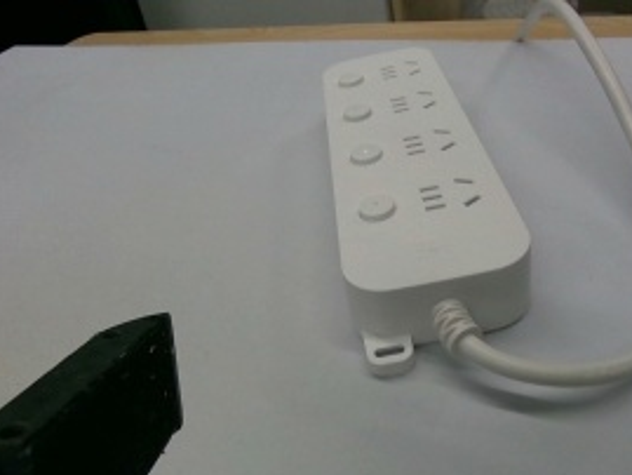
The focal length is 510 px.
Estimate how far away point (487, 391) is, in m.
0.17
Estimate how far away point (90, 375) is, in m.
0.07
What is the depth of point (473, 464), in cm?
15.3
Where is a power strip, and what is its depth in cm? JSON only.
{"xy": [433, 231], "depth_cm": 18.3}
